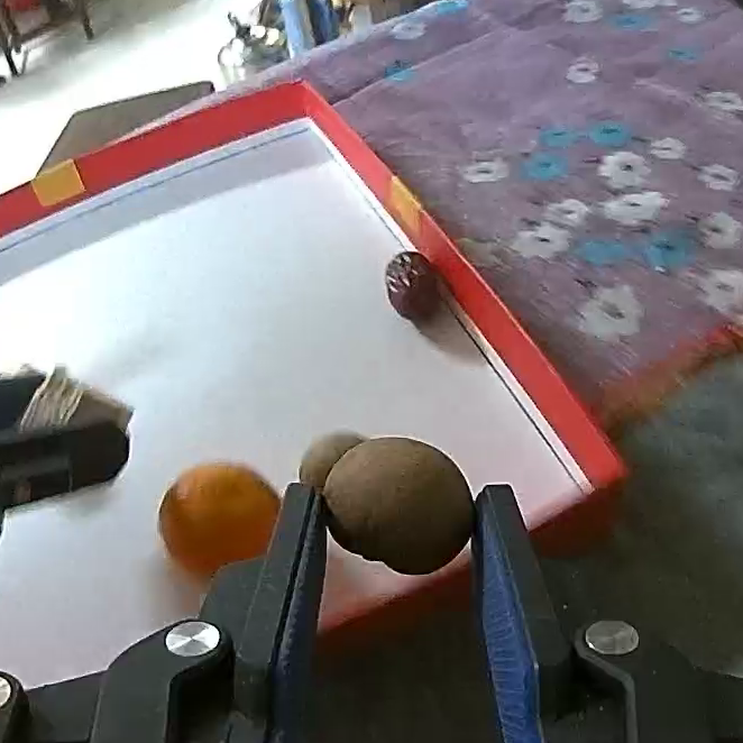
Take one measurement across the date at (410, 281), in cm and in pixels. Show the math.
True span ≈ 2.6 cm
Endpoints: (397, 255), (431, 322)
Span in the image = √((431 − 397)² + (322 − 255)²) = 75 px
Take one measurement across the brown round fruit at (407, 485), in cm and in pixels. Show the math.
True span ≈ 2.2 cm
Endpoints: (375, 560), (426, 444)
Span in the image = √((426 − 375)² + (560 − 444)²) = 127 px
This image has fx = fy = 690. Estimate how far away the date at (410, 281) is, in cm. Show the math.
Depth = focal length × true span ÷ span in the image = 690 × 2.6 ÷ 75 = 23.9 cm
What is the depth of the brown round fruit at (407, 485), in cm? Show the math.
Depth = focal length × true span ÷ span in the image = 690 × 2.2 ÷ 127 = 12.0 cm
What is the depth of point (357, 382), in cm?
22.4
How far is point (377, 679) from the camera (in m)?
0.160
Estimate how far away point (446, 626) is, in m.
0.167
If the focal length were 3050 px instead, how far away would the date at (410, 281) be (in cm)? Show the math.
Depth = focal length × true span ÷ span in the image = 3050 × 2.6 ÷ 75 = 105.7 cm
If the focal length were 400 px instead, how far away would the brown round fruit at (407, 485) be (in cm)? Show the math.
Depth = focal length × true span ÷ span in the image = 400 × 2.2 ÷ 127 = 6.9 cm
